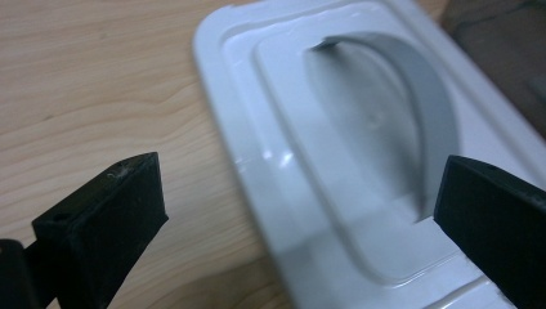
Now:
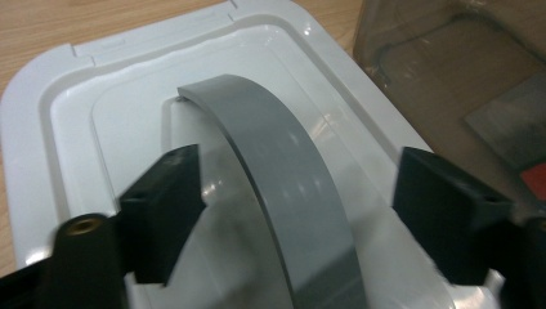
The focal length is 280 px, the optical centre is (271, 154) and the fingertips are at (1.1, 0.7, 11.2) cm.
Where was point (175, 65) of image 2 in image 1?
[305, 26]
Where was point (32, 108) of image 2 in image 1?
[214, 47]
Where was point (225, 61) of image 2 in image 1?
[343, 25]
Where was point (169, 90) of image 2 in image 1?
[304, 43]
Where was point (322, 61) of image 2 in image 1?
[417, 30]
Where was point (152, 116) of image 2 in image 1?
[295, 59]
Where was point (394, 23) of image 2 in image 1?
[476, 5]
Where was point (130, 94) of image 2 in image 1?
[277, 43]
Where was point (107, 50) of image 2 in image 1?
[257, 12]
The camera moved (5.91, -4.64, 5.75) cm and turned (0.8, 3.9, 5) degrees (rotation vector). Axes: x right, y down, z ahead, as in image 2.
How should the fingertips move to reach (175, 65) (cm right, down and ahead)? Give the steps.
Same point in image 1: (305, 26)
Lens distortion: small
Without the rotation = (305, 26) rotated by (-0.8, -3.9, -5) degrees = (275, 30)
Parallax in x = 275 − 175 = 100 px
Pixels from centre = 275 − 271 = 4 px
Depth = (focal length × move right − pixels from centre × move ahead) ÷ parallax = (280 × 5.91 − 4 × 5.75) ÷ 100 = (1654.8 − 23) ÷ 100 = 1631.8 ÷ 100 = 16.3 cm
Right of the camera = (x − centre x) × depth ÷ focal length = (175 − 271) × 16.3 ÷ 280 = -5.6 cm
Down from the camera = (y − centre y) × depth ÷ focal length = (65 − 154) × 16.3 ÷ 280 = -5.2 cm
From the fingertips = (right, down, depth) − fingertips = (-5.6, -5.2, 16.3) − (1.1, 0.7, 11.2) = (-6.7, -5.9, 5.1) cm
Is that point where the fingertips would close? no
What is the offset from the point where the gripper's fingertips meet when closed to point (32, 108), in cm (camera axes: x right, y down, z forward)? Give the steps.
Same point in image 1: (214, 47)
Lens distortion: small
Without the rotation = (214, 47) rotated by (-0.8, -3.9, -5) degrees = (185, 56)
Parallax in x = 185 − 32 = 153 px
Pixels from centre = 185 − 271 = -86 px
Depth = (focal length × move right − pixels from centre × move ahead) ÷ parallax = (280 × 5.91 − (-86) × 5.75) ÷ 153 = (1654.8 − (-494.5)) ÷ 153 = 2149.3 ÷ 153 = 14.0 cm
Right of the camera ≈ -12.1 cm
Down from the camera ≈ -2.3 cm
From the fingertips = (right, down, depth) − fingertips = (-12.1, -2.3, 14.0) − (1.1, 0.7, 11.2) = (-13.2, -3.0, 2.8) cm
Is that point where the fingertips would close? no
